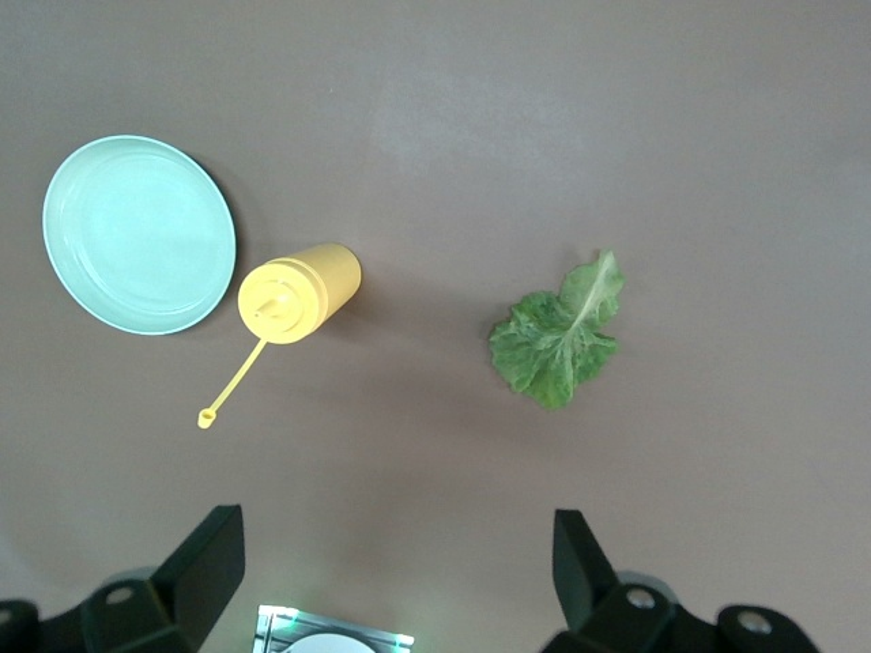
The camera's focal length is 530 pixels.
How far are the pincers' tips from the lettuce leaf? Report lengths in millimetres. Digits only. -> 397
